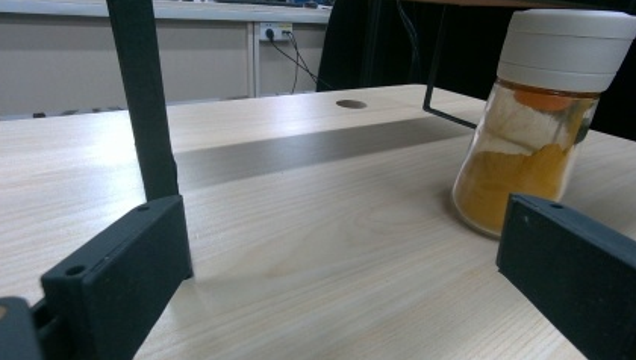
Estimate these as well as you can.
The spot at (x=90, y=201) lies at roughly 195 mm from the camera.
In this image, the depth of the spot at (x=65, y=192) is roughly 202 mm.
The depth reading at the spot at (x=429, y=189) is 232 mm.
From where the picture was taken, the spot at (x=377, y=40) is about 1293 mm away.
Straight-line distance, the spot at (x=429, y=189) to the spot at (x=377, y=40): 1210 mm.
